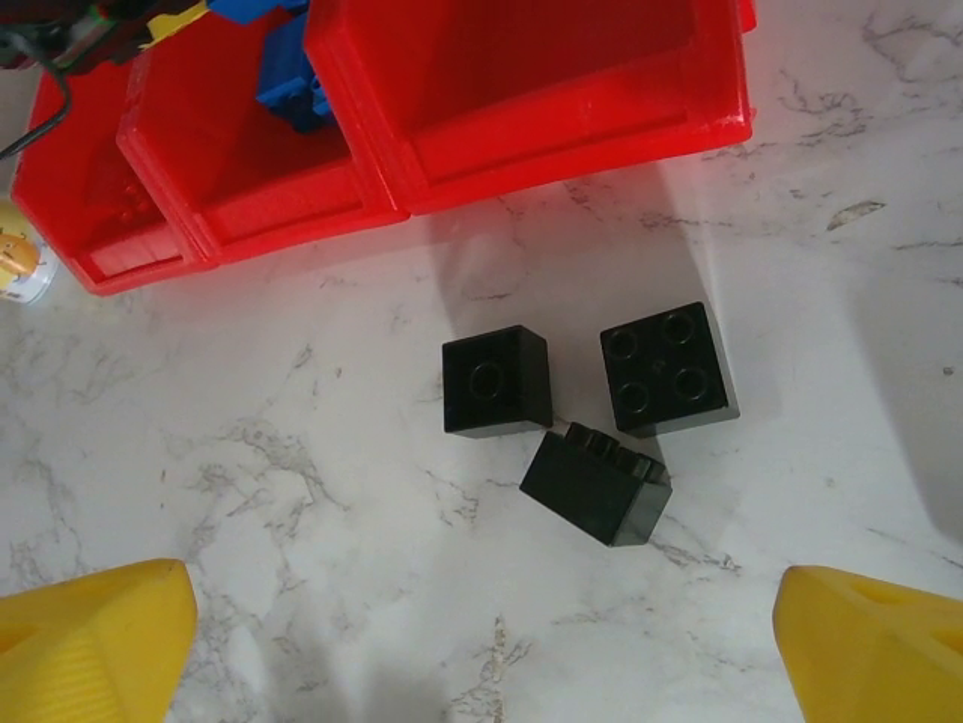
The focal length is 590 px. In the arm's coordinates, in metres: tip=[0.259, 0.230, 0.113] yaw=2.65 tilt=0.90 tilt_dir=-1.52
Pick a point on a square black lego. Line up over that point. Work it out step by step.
Square black lego: at (492, 372)
Going straight down, the gripper lands at: (669, 576)
Offset right in the image: about -0.046 m
Offset up in the image: about 0.064 m
Image right, in the arm's axes = (cos(yaw), sin(yaw)) = (cos(2.65), sin(2.65)) = (-0.882, 0.472)
Image up, in the arm's axes = (-sin(yaw), cos(yaw)) = (-0.472, -0.882)
Move = offset right * image right + offset up * image up = -0.046 * (-0.882, 0.472) + 0.064 * (-0.472, -0.882) = (0.010, -0.078) m
Target = tip + move = (0.259, 0.230) + (0.010, -0.078) = (0.269, 0.152) m
Distance to move = sqrt(0.010^2 + (-0.078)^2) = 0.079 m
Already lined up (within 0.02 m)? 0.079 >= 0.02, so no
